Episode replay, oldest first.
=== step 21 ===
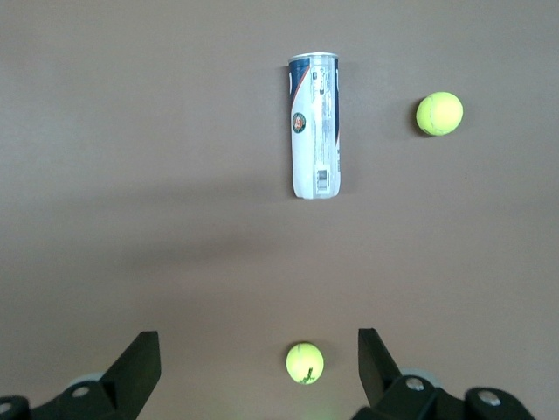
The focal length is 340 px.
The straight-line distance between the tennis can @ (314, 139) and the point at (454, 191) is 27.8 cm.
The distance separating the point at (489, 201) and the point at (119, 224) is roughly 65.1 cm.
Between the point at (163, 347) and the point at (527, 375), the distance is 72.0 cm.
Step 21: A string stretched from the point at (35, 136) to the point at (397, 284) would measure 67.6 cm.
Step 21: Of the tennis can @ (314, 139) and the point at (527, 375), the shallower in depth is the tennis can @ (314, 139).
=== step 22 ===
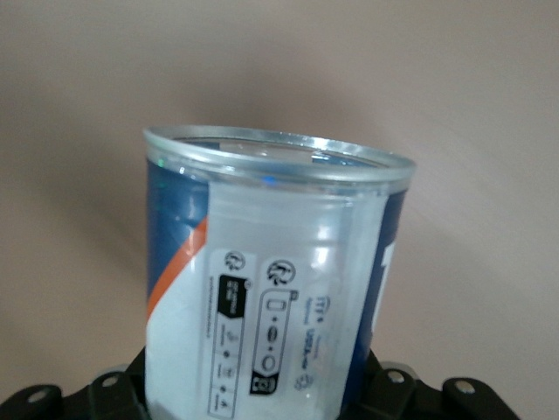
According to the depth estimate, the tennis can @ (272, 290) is 8.9 cm from the camera.
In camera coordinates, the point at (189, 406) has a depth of 9.6 cm.
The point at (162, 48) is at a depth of 27.3 cm.
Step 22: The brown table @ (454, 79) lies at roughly 23.7 cm from the camera.
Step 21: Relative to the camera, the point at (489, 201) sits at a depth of 59.1 cm.
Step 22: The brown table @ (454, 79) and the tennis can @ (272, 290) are 22.5 cm apart.
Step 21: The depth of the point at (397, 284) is 62.2 cm.
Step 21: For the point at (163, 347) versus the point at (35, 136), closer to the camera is the point at (35, 136).
